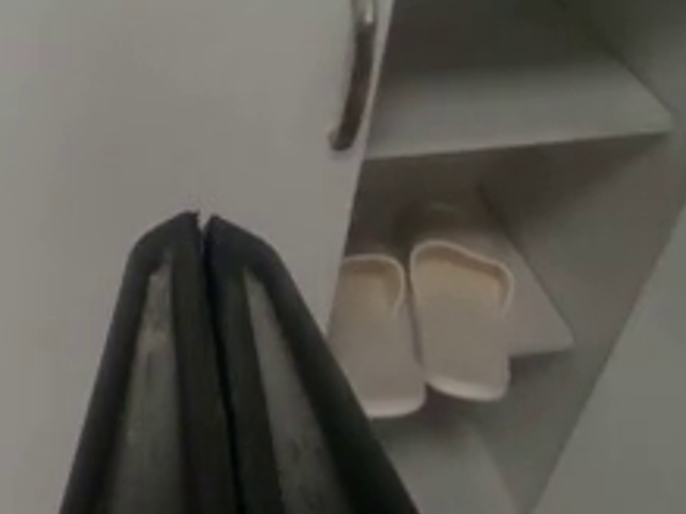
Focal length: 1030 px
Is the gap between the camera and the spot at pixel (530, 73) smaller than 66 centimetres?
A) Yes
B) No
B
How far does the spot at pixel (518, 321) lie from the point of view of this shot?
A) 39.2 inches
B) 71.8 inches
A
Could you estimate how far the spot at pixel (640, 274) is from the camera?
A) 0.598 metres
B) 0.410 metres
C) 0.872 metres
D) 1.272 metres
C
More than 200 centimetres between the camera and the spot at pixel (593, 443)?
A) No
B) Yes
A
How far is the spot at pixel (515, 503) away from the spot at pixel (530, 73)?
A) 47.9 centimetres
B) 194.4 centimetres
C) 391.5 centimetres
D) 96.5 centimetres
A
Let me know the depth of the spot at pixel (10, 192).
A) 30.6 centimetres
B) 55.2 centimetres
B
